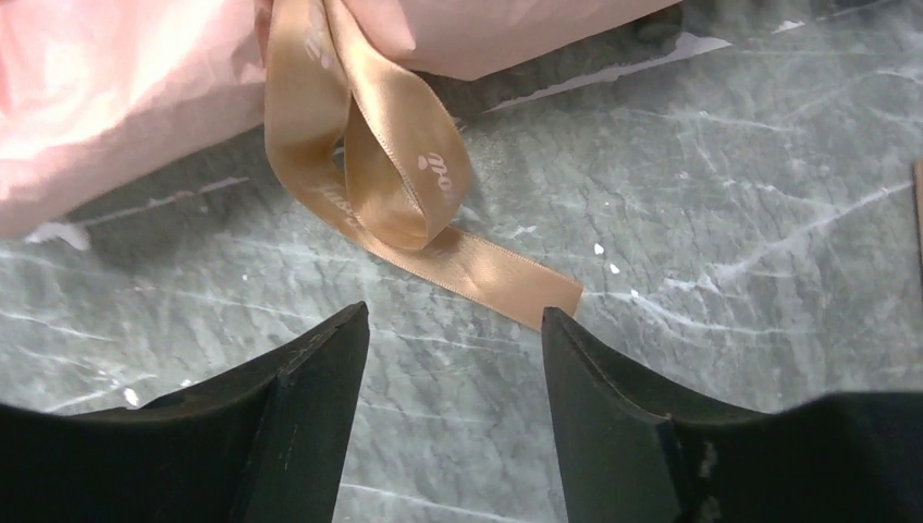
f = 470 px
Is the gripper going to be short of the tan ribbon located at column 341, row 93 even after moving 3 centimetres in the direction it points? (Y/N) Answer: Y
How much lateral travel brings the tool tip in line with the tan ribbon? A rough figure will do. Write numbers in words. Answer: left four centimetres
